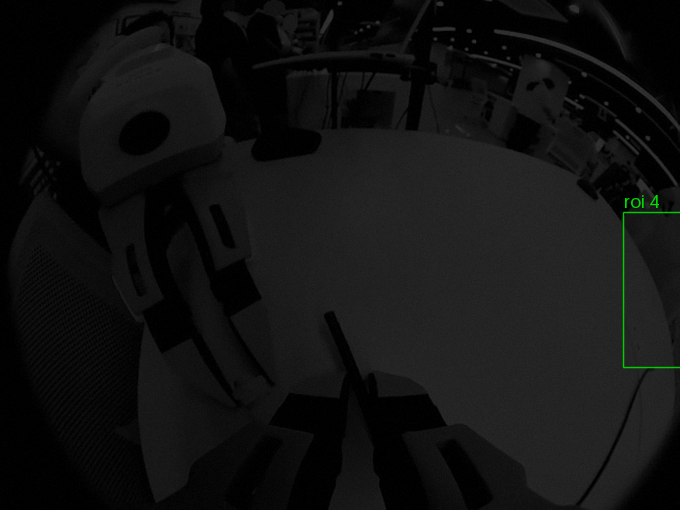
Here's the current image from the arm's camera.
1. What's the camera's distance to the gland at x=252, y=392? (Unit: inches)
3.9
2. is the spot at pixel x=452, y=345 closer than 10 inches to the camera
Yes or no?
Yes.
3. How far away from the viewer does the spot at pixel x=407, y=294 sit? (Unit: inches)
6.3
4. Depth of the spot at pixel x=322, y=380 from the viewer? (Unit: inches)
3.5
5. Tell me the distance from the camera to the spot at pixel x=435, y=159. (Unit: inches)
11.6
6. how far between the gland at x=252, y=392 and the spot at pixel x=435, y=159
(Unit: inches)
13.8
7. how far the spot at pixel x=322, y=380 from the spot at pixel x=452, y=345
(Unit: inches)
3.7
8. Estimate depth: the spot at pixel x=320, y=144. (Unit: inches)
12.0
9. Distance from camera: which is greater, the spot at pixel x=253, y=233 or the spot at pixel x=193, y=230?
spot at pixel x=253, y=233
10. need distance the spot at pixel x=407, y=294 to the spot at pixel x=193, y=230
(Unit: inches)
5.8
